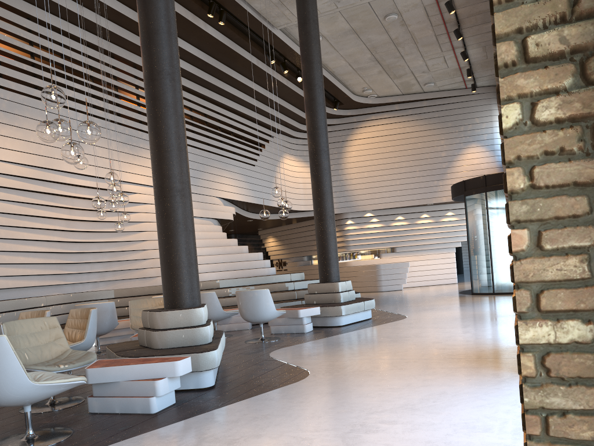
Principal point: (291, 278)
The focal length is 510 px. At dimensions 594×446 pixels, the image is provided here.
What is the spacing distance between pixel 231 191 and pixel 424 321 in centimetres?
670

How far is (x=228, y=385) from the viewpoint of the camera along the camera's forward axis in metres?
4.69

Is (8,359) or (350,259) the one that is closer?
(8,359)

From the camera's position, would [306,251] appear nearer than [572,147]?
No

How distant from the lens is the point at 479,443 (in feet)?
8.90

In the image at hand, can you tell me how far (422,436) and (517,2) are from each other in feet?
7.25

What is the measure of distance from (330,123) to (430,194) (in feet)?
13.0

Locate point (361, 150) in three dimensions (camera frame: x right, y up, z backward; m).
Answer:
(2.29, 4.18, -16.74)

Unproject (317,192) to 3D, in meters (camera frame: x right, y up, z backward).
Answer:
(0.46, 1.52, -9.08)

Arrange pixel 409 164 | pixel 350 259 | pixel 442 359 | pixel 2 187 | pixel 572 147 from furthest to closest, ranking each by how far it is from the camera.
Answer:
pixel 350 259 > pixel 409 164 > pixel 2 187 > pixel 442 359 > pixel 572 147

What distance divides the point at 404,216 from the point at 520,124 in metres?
16.2

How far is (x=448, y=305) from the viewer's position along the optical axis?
34.1ft

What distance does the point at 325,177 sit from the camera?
905 centimetres

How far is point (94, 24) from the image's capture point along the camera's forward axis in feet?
28.3

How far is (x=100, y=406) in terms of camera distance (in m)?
4.04

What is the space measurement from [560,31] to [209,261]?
9.66 meters

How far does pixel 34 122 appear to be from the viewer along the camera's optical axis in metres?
7.75

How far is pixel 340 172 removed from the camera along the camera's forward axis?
16.9 m

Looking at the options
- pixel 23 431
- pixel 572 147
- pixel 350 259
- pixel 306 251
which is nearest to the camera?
pixel 572 147

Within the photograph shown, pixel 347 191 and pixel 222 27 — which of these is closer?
pixel 222 27

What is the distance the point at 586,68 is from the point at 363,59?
12702 millimetres

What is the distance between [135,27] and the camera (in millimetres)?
9245

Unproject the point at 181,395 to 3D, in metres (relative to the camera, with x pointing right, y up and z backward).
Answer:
(-0.95, -1.02, -4.46)
